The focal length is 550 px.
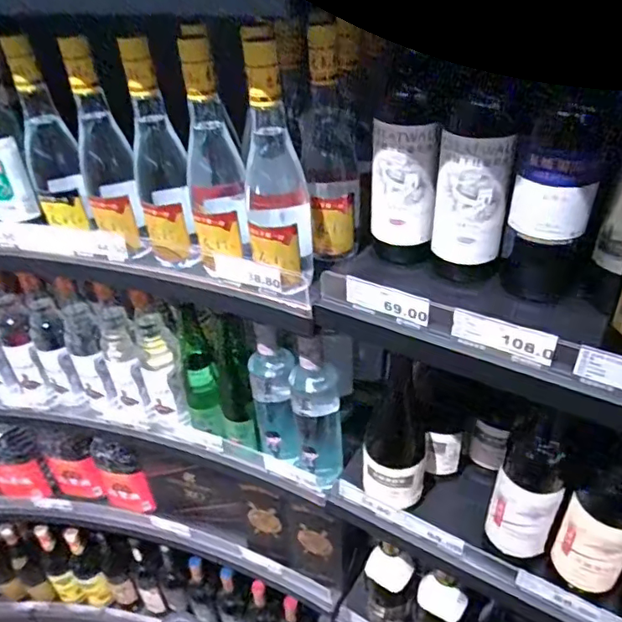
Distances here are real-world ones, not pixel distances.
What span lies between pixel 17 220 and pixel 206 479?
0.583 metres

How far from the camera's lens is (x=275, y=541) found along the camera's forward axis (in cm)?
101.7

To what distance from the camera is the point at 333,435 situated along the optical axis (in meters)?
0.804

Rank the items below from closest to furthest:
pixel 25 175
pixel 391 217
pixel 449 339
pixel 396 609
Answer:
1. pixel 449 339
2. pixel 391 217
3. pixel 25 175
4. pixel 396 609

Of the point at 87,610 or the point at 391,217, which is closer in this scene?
the point at 391,217

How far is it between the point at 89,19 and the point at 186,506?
891mm

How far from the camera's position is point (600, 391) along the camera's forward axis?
473 millimetres

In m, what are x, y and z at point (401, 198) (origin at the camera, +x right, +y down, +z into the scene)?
(0.099, -0.123, 0.597)

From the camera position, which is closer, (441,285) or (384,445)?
(441,285)

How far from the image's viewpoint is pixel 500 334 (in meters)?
0.497

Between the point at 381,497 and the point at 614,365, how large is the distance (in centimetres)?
41.0

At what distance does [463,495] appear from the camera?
788mm

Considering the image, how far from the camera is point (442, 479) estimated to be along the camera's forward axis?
80.8 cm

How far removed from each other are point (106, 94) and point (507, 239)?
0.489m

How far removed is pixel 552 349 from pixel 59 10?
1.977 feet

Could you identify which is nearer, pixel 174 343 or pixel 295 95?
pixel 295 95

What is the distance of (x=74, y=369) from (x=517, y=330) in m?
0.747

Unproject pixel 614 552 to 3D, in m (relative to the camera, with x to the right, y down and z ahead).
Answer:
(0.324, 0.257, 0.583)

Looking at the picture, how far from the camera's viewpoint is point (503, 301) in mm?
613

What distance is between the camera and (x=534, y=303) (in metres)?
0.596

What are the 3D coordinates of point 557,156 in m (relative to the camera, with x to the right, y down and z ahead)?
(0.218, -0.137, 0.484)

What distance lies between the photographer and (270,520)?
3.263 feet

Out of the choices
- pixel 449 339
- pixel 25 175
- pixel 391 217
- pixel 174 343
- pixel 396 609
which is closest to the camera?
pixel 449 339
